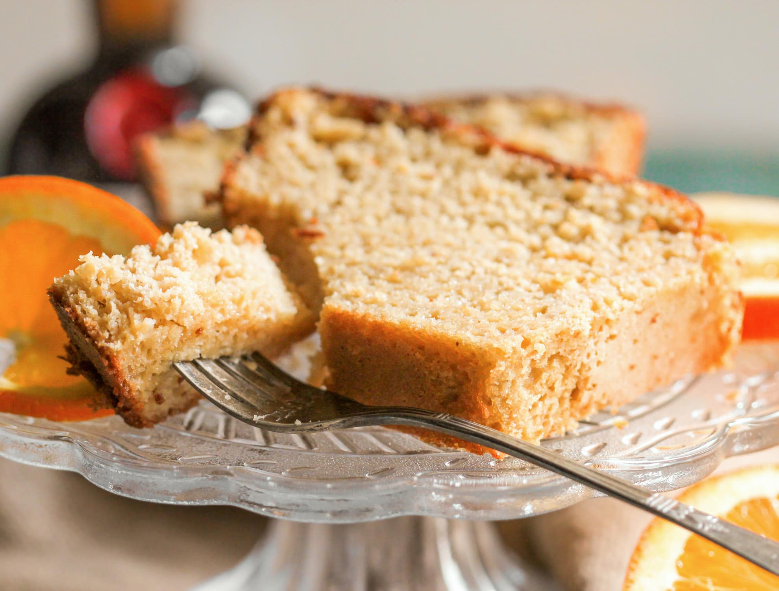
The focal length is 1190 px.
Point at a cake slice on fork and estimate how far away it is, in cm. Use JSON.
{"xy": [173, 316], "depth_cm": 19.1}
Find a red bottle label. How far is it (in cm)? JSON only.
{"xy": [129, 117], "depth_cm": 38.6}
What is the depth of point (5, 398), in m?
0.199
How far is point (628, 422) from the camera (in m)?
0.206
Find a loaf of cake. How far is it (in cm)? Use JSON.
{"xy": [481, 263], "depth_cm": 21.7}
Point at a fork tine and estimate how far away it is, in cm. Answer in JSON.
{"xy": [215, 390], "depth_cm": 19.3}
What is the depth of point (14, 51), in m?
0.511
